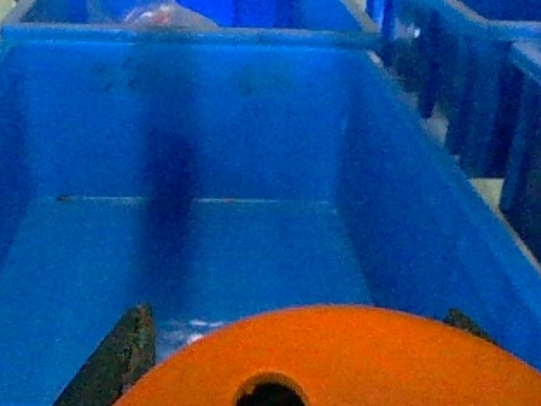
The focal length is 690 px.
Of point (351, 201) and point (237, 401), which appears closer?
point (237, 401)

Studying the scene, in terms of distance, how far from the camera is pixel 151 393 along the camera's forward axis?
0.221ft

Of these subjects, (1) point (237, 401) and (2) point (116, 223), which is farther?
(2) point (116, 223)

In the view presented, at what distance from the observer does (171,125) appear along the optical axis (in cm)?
62.5

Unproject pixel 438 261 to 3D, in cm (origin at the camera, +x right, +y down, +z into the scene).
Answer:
(9.7, 3.3, 41.5)

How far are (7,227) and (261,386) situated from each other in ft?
1.769

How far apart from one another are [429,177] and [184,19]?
37.4cm

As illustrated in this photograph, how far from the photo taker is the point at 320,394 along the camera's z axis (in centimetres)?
6.6

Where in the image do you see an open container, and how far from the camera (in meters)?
[177,232], 0.622 meters

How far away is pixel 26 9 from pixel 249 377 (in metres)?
0.656

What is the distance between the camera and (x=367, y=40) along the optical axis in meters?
0.624

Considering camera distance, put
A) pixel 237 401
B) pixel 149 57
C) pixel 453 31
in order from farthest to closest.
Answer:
pixel 453 31
pixel 149 57
pixel 237 401

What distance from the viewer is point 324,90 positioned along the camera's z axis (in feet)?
2.048

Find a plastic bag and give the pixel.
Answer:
(149, 12)

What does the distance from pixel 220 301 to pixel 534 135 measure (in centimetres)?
32.2

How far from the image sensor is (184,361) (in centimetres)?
6.9

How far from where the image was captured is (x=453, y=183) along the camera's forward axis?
0.405 metres

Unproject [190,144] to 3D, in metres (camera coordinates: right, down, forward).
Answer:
(-0.075, -0.055, 0.637)

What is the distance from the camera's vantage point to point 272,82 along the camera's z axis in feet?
2.017
